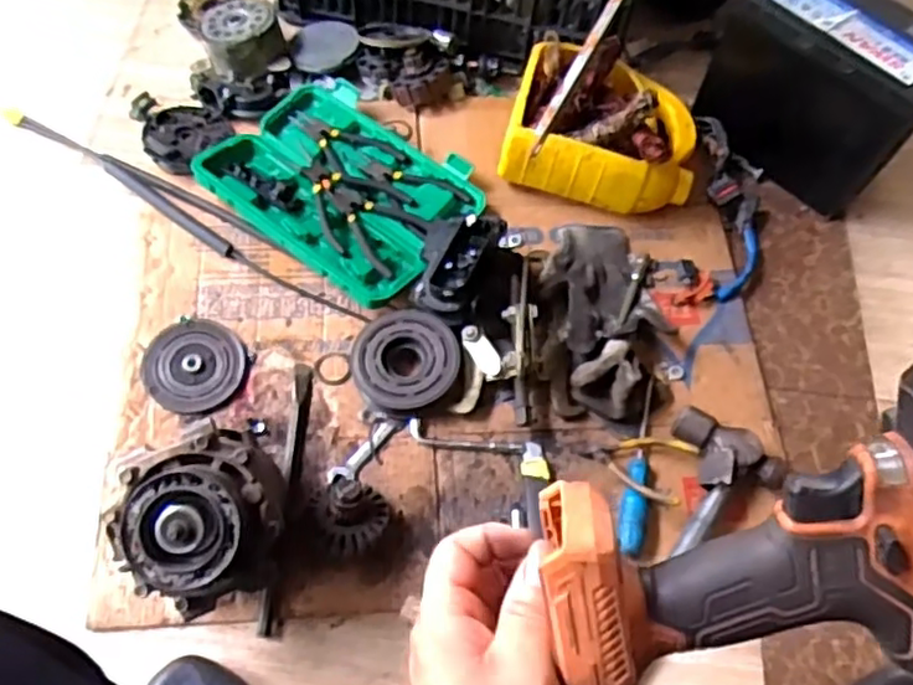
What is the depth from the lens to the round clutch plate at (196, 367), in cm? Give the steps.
Edge pixels: (140, 367), (251, 367)
Physical span across the view ≈ 12.0 cm
Span in pixels = 251 - 140 = 111 px
Focal length ≈ 770 px
Distance from the camera = focal length × physical span / span in pixels = 770 × 12.0 / 111 = 83.2 cm
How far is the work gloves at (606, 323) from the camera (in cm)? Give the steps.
Edge pixels: (603, 225), (614, 422)
Physical span across the view ≈ 21.9 cm
Span in pixels = √((614 - 603)² + (422 - 225)²) = 197 px
Distance from the camera = focal length × physical span / span in pixels = 770 × 21.9 / 197 = 85.6 cm
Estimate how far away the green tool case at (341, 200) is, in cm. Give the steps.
Edge pixels: (208, 146), (408, 287)
Physical span across the view ≈ 29.2 cm
Span in pixels = √((408 - 208)² + (287 - 146)²) = 245 px
Distance from the camera = focal length × physical span / span in pixels = 770 × 29.2 / 245 = 91.8 cm
